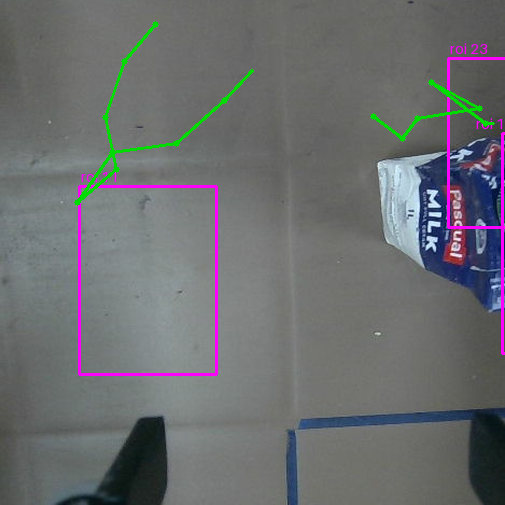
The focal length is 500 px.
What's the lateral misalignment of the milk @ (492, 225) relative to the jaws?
Around 9.3 cm right.
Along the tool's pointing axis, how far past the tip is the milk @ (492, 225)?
Still 9.2 cm.
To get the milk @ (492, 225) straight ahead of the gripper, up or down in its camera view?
The gripper should go up.
